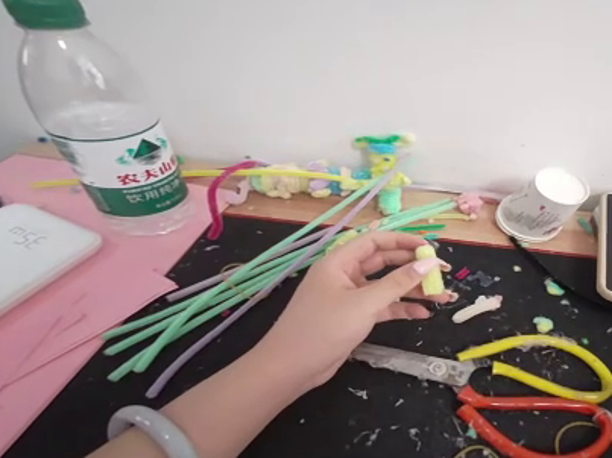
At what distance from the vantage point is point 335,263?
1.014 feet

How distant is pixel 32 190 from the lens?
49.7 centimetres

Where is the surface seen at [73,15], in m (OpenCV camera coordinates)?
(-0.118, -0.154, 0.300)

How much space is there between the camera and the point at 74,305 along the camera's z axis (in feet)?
1.311

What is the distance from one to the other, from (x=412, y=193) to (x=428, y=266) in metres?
0.193

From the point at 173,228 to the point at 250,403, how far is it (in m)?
0.227

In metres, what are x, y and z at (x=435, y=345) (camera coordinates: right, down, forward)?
(0.092, 0.112, 0.341)

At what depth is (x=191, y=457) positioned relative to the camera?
0.830 feet

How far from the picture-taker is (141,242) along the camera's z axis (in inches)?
17.39

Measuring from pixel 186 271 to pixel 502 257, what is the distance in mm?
251

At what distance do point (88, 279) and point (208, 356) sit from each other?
0.124 metres

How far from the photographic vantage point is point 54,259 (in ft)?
1.323

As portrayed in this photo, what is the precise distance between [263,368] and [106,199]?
21.4 cm

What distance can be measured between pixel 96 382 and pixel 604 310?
0.351m

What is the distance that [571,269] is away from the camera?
372 mm

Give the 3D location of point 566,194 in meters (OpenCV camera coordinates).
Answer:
(0.211, -0.036, 0.354)

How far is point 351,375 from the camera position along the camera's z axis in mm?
329

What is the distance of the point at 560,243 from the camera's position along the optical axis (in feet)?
1.329
